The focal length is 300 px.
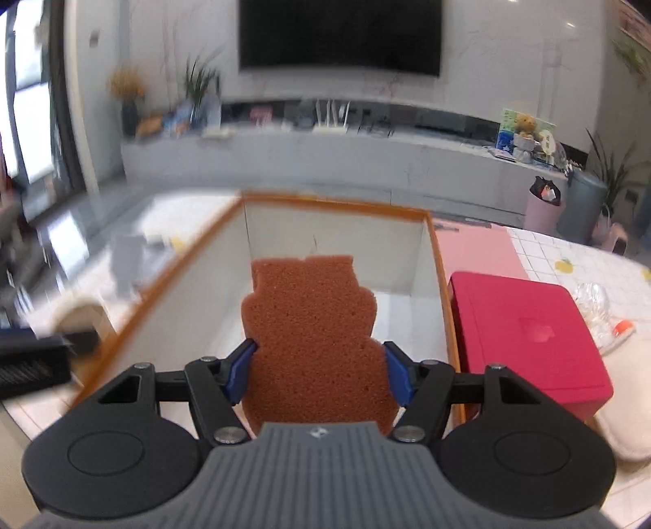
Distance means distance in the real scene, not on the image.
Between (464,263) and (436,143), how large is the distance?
1.34 m

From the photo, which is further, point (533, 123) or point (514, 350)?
point (533, 123)

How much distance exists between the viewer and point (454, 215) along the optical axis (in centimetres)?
142.9

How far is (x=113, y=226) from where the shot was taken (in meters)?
1.38

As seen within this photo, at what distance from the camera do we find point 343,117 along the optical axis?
161.9 centimetres

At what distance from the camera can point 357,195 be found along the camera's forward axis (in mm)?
1574

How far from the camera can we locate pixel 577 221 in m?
1.21

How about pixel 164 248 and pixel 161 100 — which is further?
pixel 161 100

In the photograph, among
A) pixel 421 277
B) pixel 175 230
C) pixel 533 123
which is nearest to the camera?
pixel 421 277

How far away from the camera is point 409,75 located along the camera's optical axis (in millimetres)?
1417

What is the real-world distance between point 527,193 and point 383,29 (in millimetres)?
1198

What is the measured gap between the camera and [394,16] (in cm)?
114.6

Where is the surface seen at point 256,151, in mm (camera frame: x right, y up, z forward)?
(-370, 709, 1660)

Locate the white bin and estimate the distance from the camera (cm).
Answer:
(337,240), 33.6 cm

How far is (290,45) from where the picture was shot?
136.7 cm

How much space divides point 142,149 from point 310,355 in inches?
90.06

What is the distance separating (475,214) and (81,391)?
1.68 m

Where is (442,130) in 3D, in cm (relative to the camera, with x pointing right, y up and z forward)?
(72.9, 85.5, 158.5)

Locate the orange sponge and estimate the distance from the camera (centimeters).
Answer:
[315,337], 12.4 centimeters
